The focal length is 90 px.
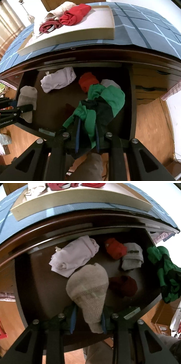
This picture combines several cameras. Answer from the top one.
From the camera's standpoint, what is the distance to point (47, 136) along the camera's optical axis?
164 mm

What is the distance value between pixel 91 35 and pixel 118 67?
6.70 inches

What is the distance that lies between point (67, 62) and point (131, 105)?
19.2 cm

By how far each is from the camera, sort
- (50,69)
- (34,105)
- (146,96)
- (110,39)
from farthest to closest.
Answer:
(146,96)
(50,69)
(34,105)
(110,39)

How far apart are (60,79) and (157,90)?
0.480m

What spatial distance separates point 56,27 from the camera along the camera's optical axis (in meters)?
0.216

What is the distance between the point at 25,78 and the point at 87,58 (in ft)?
0.965

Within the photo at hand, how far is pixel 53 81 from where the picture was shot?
29.8 cm

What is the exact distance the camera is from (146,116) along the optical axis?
715 millimetres

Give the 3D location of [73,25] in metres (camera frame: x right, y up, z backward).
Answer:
(-0.049, 0.207, -0.209)

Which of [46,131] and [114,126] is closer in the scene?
[46,131]

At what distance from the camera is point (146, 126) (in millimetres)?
679

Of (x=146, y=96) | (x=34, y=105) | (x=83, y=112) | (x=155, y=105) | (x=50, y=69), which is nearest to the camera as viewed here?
(x=83, y=112)

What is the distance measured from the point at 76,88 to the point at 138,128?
29.73 inches

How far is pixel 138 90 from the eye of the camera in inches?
16.11

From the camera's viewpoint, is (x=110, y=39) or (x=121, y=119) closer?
(x=110, y=39)

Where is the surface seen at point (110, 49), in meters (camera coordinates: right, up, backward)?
(0.040, 0.079, -0.150)

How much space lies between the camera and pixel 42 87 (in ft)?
0.979

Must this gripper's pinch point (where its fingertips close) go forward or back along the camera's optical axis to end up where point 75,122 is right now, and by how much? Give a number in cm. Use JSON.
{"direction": "back", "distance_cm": 3.0}

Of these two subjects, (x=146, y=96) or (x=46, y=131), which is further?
(x=146, y=96)

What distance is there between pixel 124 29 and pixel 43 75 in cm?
36.0

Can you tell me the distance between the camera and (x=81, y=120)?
0.106m

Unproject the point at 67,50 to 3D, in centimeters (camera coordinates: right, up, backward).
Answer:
(-4.8, 8.9, -16.7)

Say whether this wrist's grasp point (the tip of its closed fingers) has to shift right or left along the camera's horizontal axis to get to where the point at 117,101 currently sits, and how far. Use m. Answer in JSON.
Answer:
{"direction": "right", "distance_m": 0.046}

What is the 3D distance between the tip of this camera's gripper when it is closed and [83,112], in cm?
2.1

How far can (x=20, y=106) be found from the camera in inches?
6.08

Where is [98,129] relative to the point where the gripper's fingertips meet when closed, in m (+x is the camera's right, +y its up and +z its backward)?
(0.015, 0.002, 0.041)
